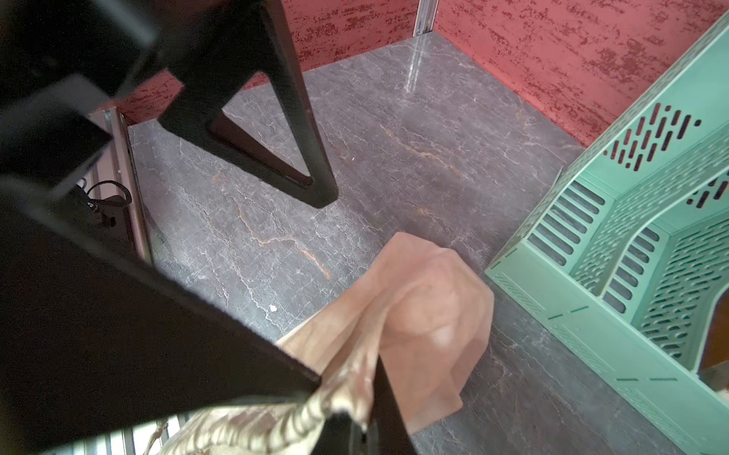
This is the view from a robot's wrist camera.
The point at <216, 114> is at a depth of 104 millimetres.
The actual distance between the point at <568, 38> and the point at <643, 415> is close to 537 millimetres.
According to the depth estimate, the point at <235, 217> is 372 millimetres from the camera.
